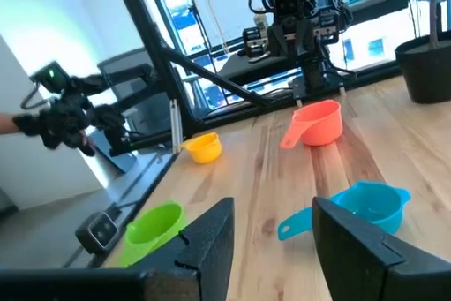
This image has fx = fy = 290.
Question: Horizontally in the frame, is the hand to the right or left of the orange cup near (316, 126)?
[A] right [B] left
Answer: [B] left

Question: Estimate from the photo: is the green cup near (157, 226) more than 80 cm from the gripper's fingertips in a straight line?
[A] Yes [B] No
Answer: [B] No

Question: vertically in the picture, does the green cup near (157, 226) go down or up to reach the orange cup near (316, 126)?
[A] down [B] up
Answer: [B] up

